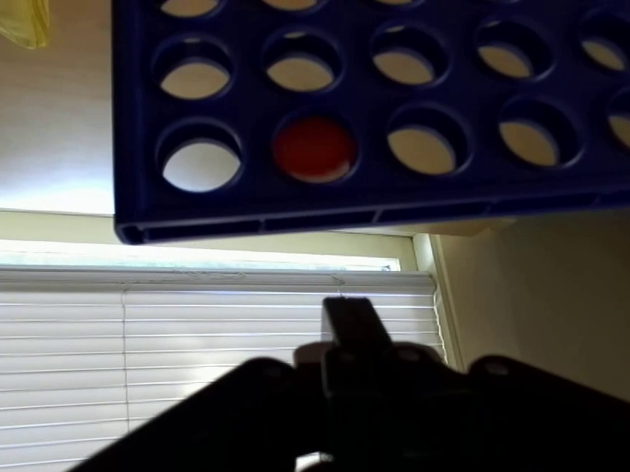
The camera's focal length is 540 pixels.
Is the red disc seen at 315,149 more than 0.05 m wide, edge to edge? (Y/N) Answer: N
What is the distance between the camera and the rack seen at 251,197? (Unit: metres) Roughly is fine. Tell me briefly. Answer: Depth: 0.15 m.
